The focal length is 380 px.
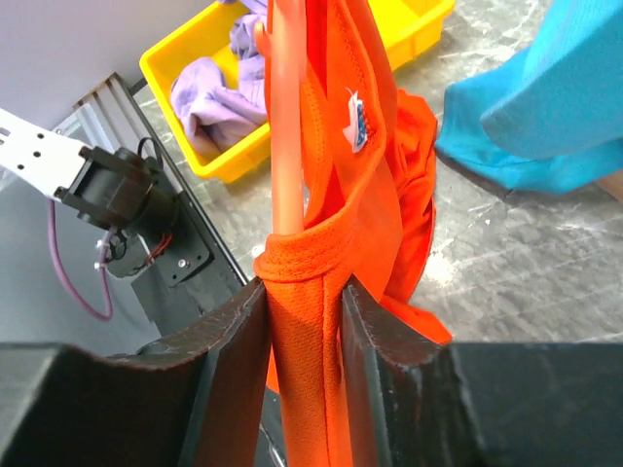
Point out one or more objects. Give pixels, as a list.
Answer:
- orange-red t-shirt (379, 185)

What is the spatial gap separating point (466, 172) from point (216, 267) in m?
0.323

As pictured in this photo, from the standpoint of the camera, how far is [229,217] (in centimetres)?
50.3

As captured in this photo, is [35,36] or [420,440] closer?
[420,440]

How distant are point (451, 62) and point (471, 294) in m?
0.294

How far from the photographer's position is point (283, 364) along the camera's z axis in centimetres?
12.7

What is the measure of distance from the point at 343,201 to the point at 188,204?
0.426 m

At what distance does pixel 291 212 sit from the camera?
0.123 metres

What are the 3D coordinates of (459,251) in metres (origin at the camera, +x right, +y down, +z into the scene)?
(0.152, 0.021, 0.411)

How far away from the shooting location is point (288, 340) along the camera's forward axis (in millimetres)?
124

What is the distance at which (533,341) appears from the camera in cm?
36.7

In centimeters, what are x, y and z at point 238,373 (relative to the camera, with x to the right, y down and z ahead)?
(-1.9, 3.4, 9.2)

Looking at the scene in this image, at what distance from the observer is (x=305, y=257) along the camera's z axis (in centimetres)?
11.9

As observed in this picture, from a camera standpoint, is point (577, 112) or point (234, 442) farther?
point (577, 112)

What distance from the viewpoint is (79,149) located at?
0.380 metres

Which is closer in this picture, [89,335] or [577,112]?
[577,112]

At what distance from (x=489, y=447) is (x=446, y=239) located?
0.410m

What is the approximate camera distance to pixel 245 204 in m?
0.502
